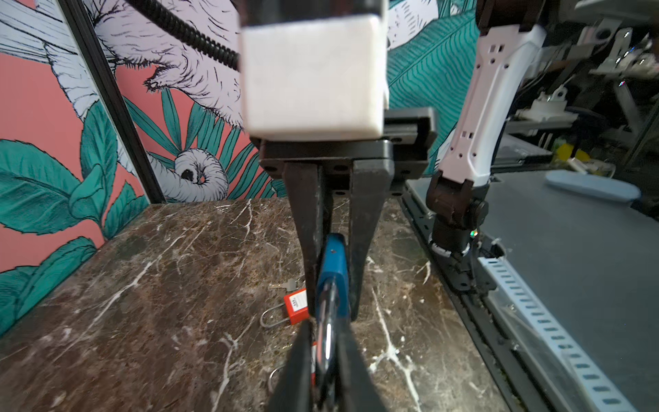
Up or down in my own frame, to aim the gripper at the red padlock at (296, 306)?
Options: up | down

down

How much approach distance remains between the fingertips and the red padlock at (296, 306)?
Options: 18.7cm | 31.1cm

18.7cm

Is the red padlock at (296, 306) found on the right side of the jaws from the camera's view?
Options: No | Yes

No

